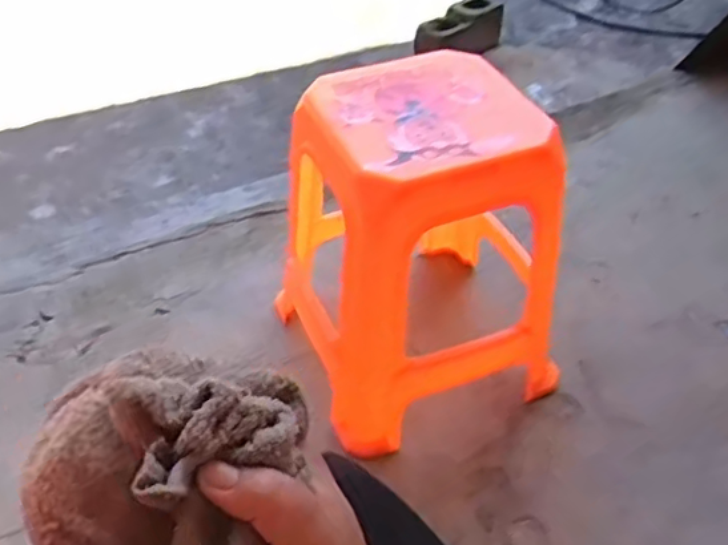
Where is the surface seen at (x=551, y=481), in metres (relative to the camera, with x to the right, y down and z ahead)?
(0.253, 0.282, 1.013)

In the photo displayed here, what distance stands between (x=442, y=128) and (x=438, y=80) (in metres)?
0.099

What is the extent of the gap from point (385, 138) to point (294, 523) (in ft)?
2.019

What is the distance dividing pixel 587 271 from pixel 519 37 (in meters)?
1.494

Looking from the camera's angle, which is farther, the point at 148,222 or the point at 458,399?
the point at 148,222

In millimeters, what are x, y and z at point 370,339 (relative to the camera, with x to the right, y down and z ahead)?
(8, 84, 940)

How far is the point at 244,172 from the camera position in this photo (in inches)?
86.21

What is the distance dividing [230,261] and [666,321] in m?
0.725

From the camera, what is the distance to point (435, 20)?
2.564 meters

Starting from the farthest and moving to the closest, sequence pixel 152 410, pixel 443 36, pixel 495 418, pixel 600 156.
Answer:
pixel 443 36 → pixel 600 156 → pixel 495 418 → pixel 152 410

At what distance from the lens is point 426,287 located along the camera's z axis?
135.5cm

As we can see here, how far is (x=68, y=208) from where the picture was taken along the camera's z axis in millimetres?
2162

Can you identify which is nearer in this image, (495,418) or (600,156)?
(495,418)

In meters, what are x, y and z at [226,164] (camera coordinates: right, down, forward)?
(-0.430, -0.340, 2.333)

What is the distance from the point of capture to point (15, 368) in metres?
1.149

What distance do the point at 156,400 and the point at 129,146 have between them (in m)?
2.453

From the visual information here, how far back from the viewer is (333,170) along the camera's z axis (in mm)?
879

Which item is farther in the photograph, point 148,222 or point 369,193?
point 148,222

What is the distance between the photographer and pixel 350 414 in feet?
3.343

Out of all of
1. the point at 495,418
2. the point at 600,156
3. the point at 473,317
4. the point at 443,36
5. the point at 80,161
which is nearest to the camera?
the point at 495,418

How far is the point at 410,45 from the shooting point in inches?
99.78

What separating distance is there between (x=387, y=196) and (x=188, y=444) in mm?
562

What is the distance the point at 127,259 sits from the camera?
1.263 metres
